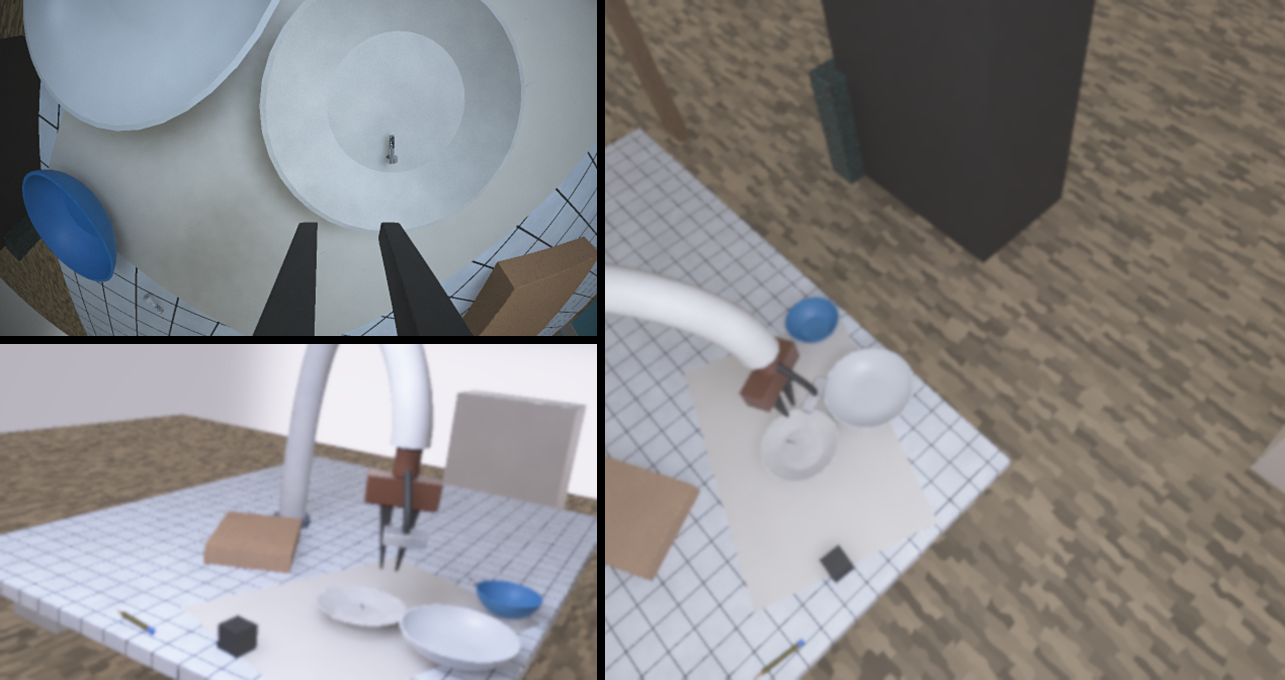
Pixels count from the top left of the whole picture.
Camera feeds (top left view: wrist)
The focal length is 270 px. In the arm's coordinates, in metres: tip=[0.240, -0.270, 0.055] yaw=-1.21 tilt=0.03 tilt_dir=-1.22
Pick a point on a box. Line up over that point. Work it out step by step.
Box: pixel (527, 296)
Where the gripper would land: (332, 141)
Error right in the picture ≈ 0.209 m
Error up in the picture ≈ -0.149 m
Picture right, in the arm's axes = (cos(yaw), sin(yaw)) = (cos(-1.21), sin(-1.21)) = (0.353, -0.936)
Picture up, in the arm's axes = (-sin(yaw), cos(yaw)) = (0.936, 0.353)
Move = error right × picture right + error up × picture up = 0.209 × (0.353, -0.936) + (-0.149) × (0.936, 0.353) = (-0.066, -0.248) m
New position = tip + move = (0.240, -0.270) + (-0.066, -0.248) = (0.174, -0.518) m
Distance to move = √((-0.066)² + (-0.248)²) = 0.257 m
Lined up before the move (within 0.02 m)? 0.257 ≥ 0.02, so no
